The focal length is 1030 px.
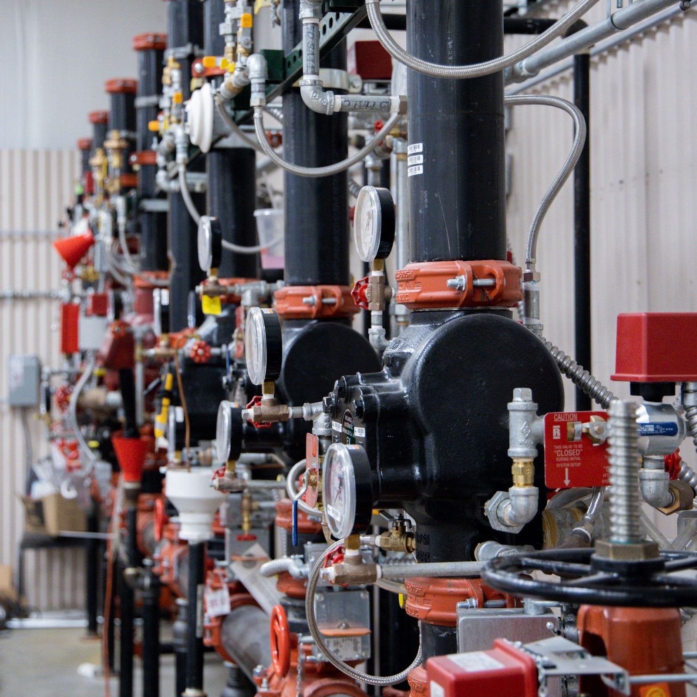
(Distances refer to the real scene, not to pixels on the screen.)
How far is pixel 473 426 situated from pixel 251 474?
190cm

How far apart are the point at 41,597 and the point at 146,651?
3553mm

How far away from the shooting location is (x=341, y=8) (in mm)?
1940

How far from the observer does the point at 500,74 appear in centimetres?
167

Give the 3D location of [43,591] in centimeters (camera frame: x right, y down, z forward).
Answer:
(-218, 174, 736)

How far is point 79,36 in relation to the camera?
7.63 m

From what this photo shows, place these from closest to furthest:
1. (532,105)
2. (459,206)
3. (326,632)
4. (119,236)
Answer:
(459,206) < (326,632) < (532,105) < (119,236)

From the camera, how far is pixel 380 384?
61.9 inches

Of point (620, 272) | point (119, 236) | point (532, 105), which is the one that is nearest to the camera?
point (620, 272)

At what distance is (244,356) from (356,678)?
3.41ft

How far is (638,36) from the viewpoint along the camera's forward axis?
8.43ft

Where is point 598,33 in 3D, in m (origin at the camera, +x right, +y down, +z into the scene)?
(0.48, -0.60, 1.98)

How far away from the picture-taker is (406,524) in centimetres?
178

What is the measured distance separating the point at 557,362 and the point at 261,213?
188 cm

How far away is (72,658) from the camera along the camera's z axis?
20.5ft

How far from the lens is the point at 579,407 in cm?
236

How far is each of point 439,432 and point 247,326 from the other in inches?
26.1

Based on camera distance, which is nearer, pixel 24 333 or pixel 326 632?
pixel 326 632

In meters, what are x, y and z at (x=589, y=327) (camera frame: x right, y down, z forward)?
(0.55, -0.05, 2.34)

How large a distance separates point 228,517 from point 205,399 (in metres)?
0.38

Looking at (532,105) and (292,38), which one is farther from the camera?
(532,105)

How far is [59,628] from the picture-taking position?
23.3ft

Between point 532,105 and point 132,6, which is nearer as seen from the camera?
point 532,105
